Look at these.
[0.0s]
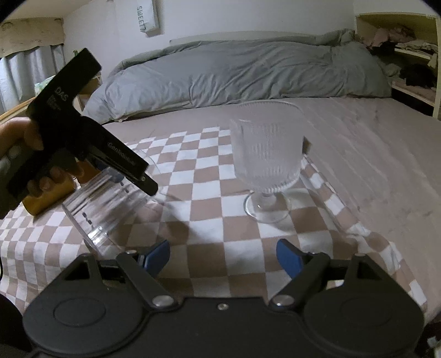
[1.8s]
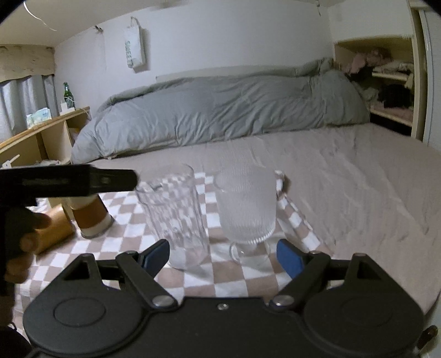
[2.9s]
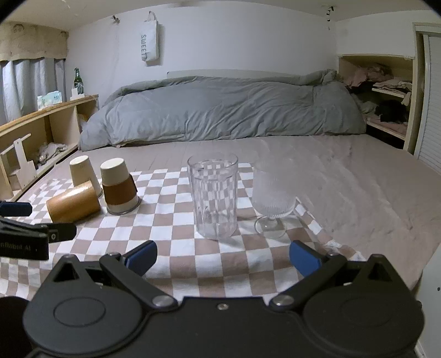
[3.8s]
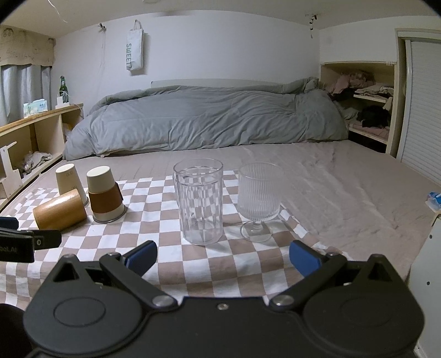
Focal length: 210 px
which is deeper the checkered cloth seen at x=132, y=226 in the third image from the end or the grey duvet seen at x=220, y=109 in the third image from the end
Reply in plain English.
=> The grey duvet is more distant.
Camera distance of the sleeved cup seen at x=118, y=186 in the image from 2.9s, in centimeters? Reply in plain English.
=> About 37.6 cm from the camera.
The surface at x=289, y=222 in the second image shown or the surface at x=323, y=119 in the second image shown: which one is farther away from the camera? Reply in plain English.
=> the surface at x=323, y=119 in the second image shown
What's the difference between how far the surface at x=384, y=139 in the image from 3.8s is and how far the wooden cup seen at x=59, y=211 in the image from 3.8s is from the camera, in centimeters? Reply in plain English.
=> It's 67.5 cm deeper.
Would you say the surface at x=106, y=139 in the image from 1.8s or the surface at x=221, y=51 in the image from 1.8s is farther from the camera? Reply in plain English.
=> The surface at x=221, y=51 in the image from 1.8s is the farther one.
